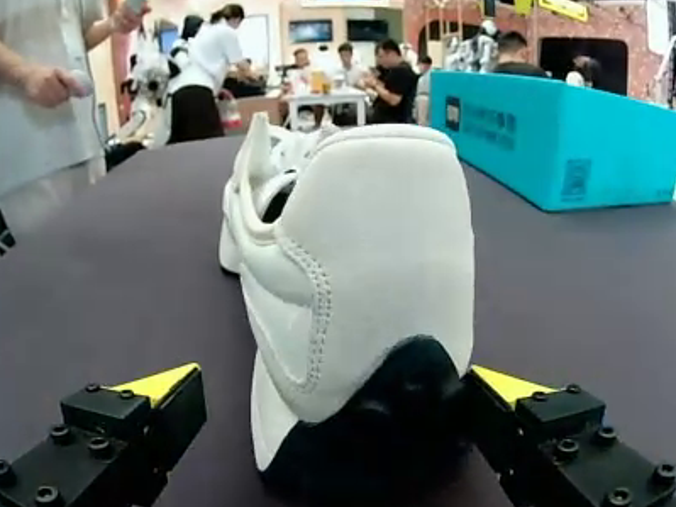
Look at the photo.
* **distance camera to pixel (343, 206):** 83 mm
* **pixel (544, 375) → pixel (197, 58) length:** 2605 mm
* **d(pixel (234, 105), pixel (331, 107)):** 777 mm
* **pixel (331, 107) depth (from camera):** 2661 mm
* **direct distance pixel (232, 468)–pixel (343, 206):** 117 mm
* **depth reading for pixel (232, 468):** 124 mm
